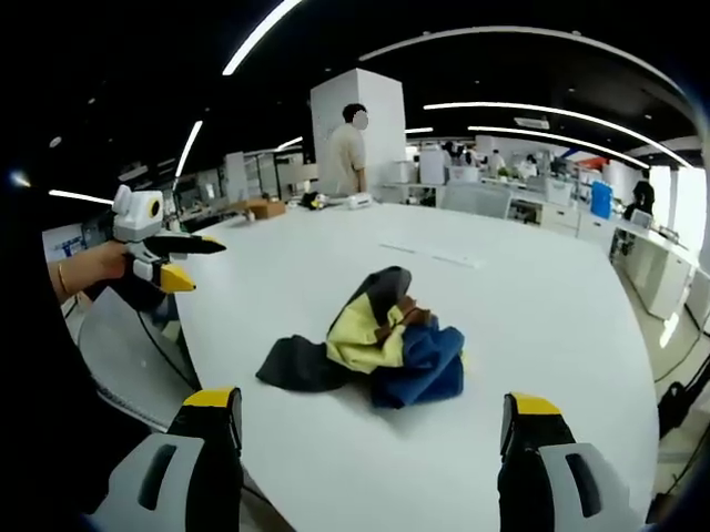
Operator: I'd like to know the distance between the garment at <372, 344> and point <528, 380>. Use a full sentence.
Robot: As the crow flies, the garment at <372, 344> to point <528, 380> is 20.8 cm.
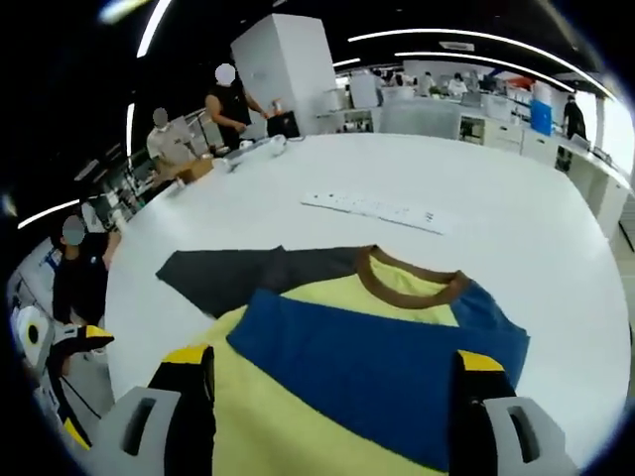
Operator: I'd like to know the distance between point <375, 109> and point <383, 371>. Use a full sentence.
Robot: As the crow flies, point <375, 109> to point <383, 371> is 242.6 cm.
